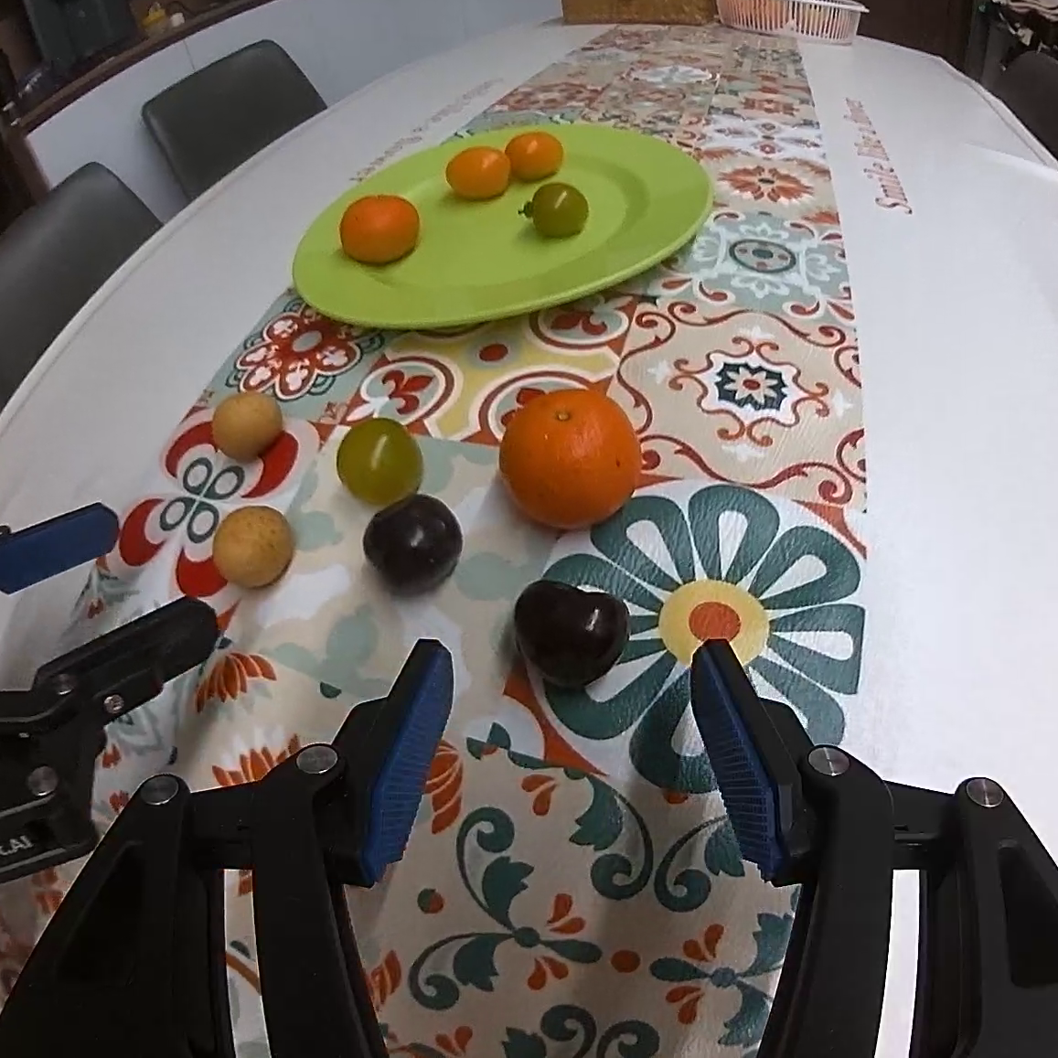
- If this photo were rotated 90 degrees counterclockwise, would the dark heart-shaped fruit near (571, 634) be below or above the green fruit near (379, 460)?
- above
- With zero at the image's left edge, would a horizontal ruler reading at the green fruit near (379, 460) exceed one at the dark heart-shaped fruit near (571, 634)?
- no
